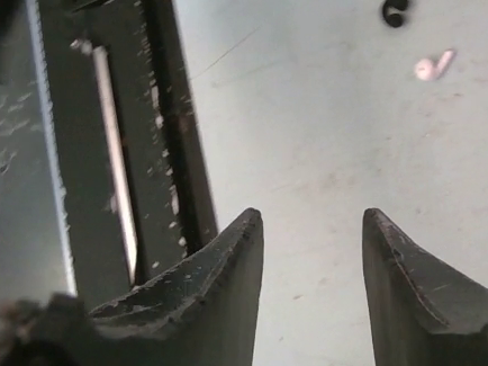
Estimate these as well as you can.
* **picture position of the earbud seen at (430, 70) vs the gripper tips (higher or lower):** Higher.
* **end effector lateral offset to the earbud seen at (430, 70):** Right 3.5 inches.
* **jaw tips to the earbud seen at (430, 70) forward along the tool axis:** 8.0 inches.
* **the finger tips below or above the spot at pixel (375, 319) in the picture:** Above.
